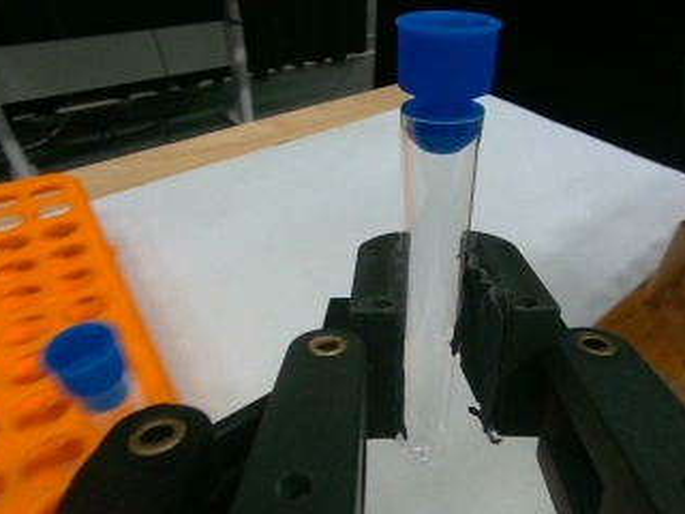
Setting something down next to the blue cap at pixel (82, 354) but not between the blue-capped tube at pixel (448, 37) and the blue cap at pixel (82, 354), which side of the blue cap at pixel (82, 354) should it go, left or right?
left
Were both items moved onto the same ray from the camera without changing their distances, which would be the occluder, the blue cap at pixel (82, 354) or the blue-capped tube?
the blue-capped tube
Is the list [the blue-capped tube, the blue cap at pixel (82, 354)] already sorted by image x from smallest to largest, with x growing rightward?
no
